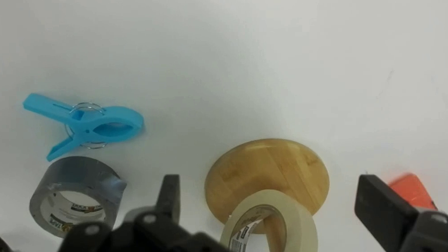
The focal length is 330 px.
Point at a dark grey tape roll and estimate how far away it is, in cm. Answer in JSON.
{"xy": [78, 174], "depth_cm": 39.0}
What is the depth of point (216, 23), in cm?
32.2
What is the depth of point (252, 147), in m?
0.393
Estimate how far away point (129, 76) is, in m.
0.352
